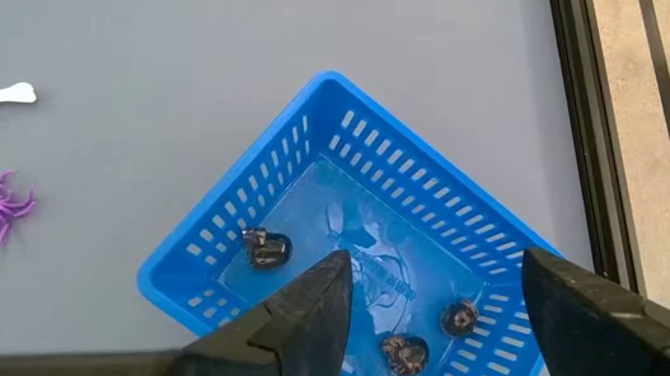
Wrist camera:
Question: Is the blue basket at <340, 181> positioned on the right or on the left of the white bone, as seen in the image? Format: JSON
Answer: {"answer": "right"}

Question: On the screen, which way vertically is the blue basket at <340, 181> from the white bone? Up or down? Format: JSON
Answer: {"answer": "down"}

